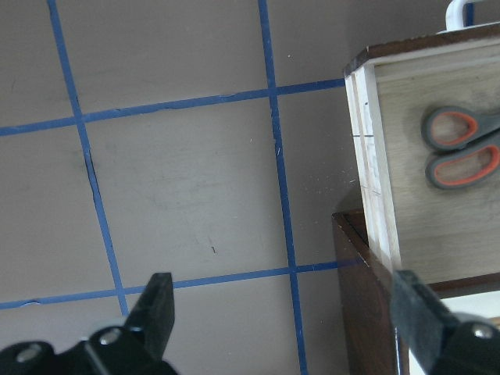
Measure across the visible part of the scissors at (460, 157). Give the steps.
Real size ≈ 7.2 cm
Edge pixels: (460, 108), (460, 187)
Size in the image = 187 - 108 = 79 px
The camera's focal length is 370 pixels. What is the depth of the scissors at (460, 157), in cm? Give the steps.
Distance from the camera = focal length × real size / size in the image = 370 × 7.2 / 79 = 33.7 cm
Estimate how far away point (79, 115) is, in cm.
44.0
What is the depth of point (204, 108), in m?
0.441
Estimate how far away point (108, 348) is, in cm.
9.4
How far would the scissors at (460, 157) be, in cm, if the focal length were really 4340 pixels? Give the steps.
Distance from the camera = focal length × real size / size in the image = 4340 × 7.2 / 79 = 395.5 cm
